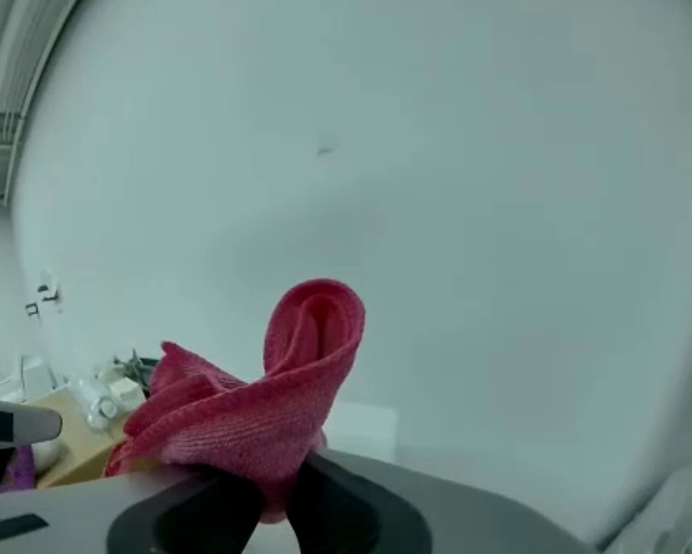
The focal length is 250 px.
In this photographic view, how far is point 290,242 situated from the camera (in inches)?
15.54

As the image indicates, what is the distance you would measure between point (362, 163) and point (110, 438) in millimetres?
657

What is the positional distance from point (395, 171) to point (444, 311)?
7.76 inches

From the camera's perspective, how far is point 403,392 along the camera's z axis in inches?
14.42

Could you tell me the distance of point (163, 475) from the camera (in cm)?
4.7

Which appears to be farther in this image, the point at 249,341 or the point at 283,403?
the point at 249,341

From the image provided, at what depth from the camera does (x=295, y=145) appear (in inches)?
14.65

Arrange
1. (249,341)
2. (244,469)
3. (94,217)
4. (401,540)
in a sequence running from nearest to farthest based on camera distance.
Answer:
(401,540)
(244,469)
(249,341)
(94,217)

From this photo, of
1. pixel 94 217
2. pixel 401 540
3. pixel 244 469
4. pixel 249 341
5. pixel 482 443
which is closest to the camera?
pixel 401 540

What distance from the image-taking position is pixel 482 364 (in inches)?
13.07

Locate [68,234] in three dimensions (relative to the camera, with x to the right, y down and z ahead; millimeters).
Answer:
(-1171, -257, 667)

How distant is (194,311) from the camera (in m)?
0.476

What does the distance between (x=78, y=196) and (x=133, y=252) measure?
0.523 metres

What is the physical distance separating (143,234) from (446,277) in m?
0.663

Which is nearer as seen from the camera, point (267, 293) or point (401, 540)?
point (401, 540)

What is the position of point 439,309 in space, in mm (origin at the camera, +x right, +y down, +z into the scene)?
(129, 42, 344)

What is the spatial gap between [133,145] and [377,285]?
69.5 centimetres

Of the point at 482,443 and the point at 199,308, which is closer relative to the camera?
the point at 482,443

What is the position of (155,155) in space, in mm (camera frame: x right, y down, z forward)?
(-421, -310, 457)

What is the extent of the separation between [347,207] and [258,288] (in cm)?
20.4

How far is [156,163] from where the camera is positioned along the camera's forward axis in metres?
0.458

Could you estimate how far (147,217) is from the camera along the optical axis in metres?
0.488

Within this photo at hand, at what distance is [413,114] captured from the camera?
32.4 cm
